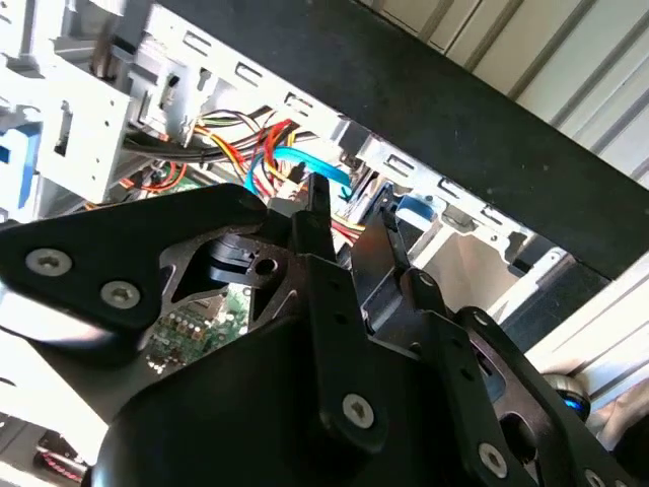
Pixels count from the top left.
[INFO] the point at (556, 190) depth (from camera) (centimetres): 15.3
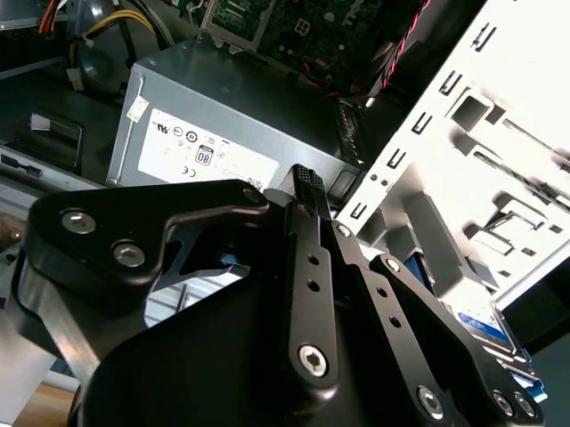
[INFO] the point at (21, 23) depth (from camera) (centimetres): 25.4
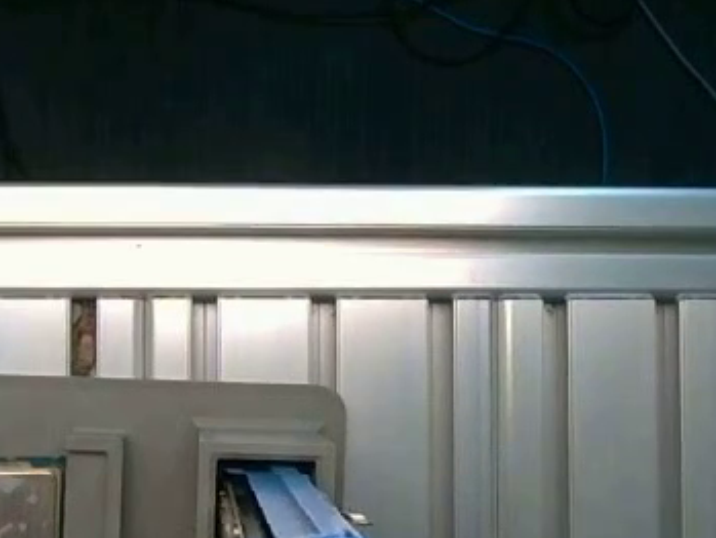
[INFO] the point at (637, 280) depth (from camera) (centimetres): 29.0
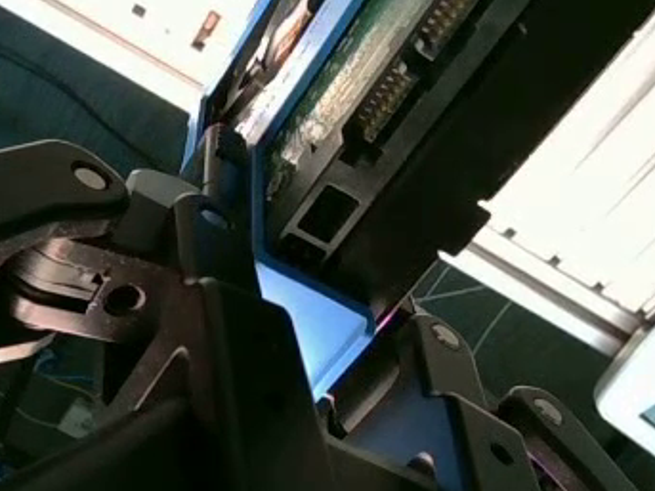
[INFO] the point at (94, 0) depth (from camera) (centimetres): 43.0
